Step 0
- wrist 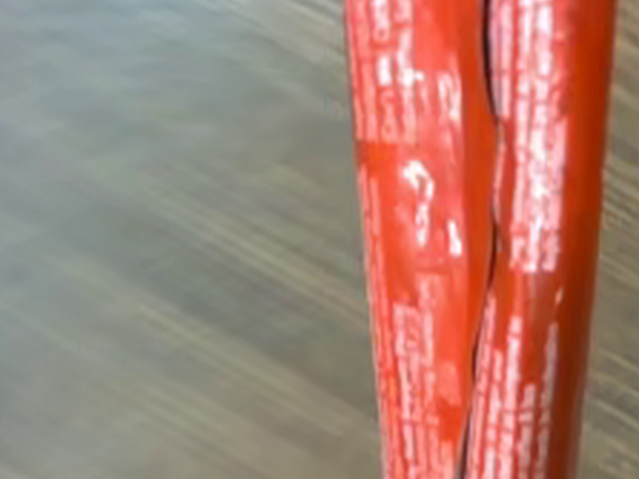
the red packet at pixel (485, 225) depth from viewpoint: 78 millimetres
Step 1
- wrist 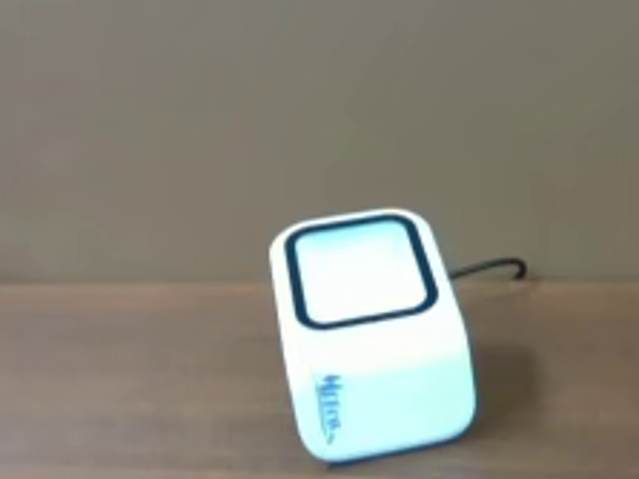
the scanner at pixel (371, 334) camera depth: 452 millimetres
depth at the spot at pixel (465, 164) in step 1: 617 millimetres
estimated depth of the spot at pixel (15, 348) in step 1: 652 millimetres
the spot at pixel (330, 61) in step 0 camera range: 171 millimetres
